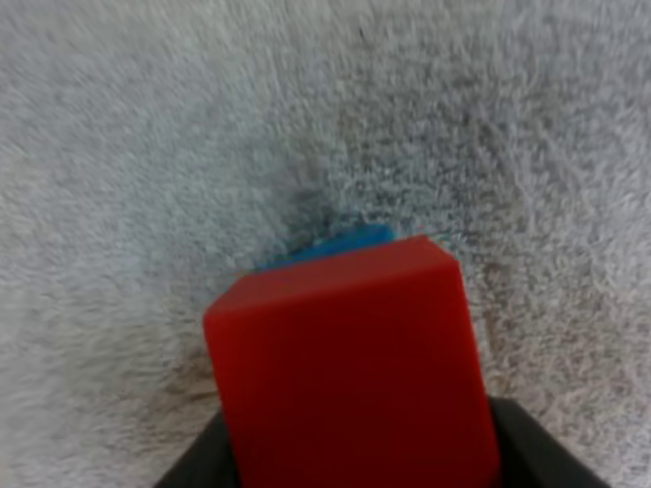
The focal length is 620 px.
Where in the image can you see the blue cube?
(340, 244)

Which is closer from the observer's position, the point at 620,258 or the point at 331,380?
the point at 331,380

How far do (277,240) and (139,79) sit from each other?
0.048 m

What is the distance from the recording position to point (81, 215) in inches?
5.74

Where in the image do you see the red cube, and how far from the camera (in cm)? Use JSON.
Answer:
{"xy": [351, 365], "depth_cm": 8.6}

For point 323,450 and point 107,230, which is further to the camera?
point 107,230

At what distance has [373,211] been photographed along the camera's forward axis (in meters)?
0.151

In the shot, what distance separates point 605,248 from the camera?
0.502 feet

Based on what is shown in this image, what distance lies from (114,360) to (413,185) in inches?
3.29

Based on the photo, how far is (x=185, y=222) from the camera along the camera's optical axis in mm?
148

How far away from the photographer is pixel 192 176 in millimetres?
147

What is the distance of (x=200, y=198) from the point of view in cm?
14.8

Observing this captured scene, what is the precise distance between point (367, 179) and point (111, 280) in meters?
0.065

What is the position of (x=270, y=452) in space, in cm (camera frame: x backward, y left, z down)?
(-8.8, 0.9, 2.8)

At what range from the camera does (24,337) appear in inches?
5.87

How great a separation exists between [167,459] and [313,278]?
0.081 meters

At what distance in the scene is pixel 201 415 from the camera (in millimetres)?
152

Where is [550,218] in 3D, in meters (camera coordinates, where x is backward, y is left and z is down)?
(-0.151, -0.053, -0.009)
